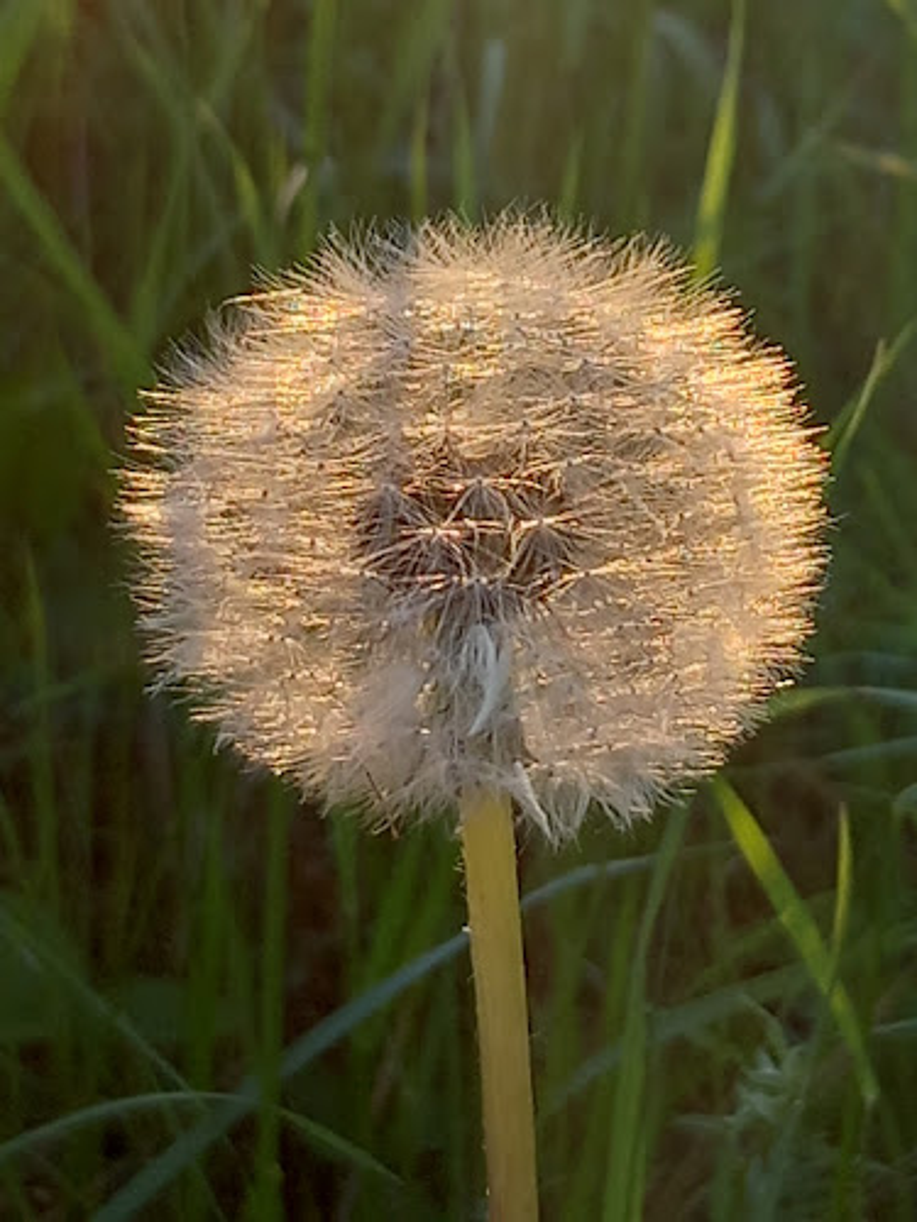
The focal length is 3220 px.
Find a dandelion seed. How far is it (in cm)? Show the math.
Position in the image: (480, 521)
Endpoints: (128, 516), (822, 526)
Size in pixels = sqrt((822 - 128)^2 + (526 - 516)^2) = 694 px
Actual size: about 4.5 cm
Depth = focal length * actual size / size in pixels = 3220 * 4.5 / 694 = 20.9 cm
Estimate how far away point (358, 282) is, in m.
0.22
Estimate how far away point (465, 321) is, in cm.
21.4
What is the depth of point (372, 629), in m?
0.20
